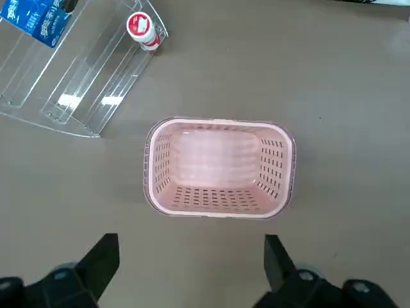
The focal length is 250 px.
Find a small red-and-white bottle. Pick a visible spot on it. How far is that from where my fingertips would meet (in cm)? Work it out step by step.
Where the fingertips would meet: at (193, 238), depth ≈ 15.6 cm
Small red-and-white bottle: at (144, 31), depth ≈ 51.2 cm
Ahead = object depth - fingertip depth = 51.2 - 15.6 = 35.6 cm
Right of the fingertips ≈ -11.9 cm
Down from the fingertips ≈ -31.1 cm
Distance = sqrt(ahead^2 + right^2 + down^2) = sqrt(35.6^2 + (-11.9)^2 + (-31.1)^2) = 48.7 cm
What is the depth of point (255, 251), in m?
0.702
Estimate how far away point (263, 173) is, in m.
0.629
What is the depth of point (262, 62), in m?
0.642
